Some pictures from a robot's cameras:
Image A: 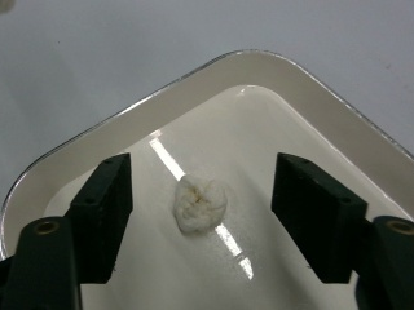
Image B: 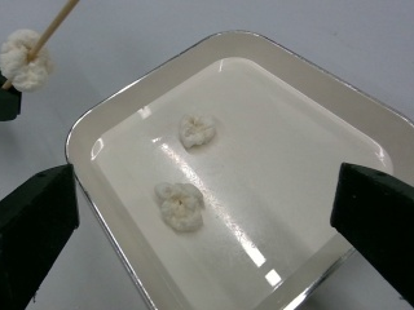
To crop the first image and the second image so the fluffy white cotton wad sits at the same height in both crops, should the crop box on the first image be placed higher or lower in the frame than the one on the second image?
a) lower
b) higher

a

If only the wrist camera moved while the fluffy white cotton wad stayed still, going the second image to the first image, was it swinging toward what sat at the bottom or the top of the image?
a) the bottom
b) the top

b

